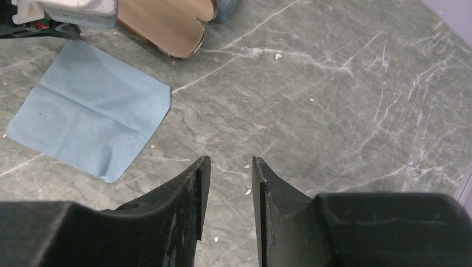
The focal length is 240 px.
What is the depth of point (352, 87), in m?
0.35
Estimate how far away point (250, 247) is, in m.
0.29
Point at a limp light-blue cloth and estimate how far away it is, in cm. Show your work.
Location: (89, 117)
Endpoints: (37, 85), (147, 142)
Size in the image = sqrt((147 - 37)^2 + (142 - 85)^2) = 124 px
Real size ≈ 13.8 cm
Depth = focal length * real size / size in the image = 240 * 13.8 / 124 = 26.7 cm
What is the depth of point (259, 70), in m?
0.33
